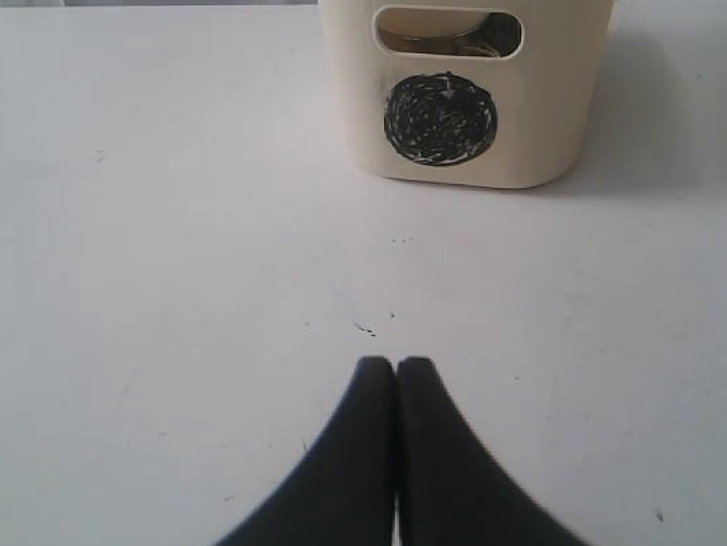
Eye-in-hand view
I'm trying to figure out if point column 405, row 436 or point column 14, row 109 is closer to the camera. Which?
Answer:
Depth-wise, of point column 405, row 436 and point column 14, row 109, the nearer is point column 405, row 436.
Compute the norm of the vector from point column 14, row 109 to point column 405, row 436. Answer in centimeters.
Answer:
In the real scene, point column 14, row 109 and point column 405, row 436 are separated by 54.9 cm, point to point.
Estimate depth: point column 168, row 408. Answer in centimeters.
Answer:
From where the picture was taken, point column 168, row 408 is about 31.1 cm away.
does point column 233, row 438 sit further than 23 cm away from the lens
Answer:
yes
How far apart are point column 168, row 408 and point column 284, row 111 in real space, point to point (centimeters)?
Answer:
The direct distance between point column 168, row 408 and point column 284, row 111 works out to 27.4 cm.
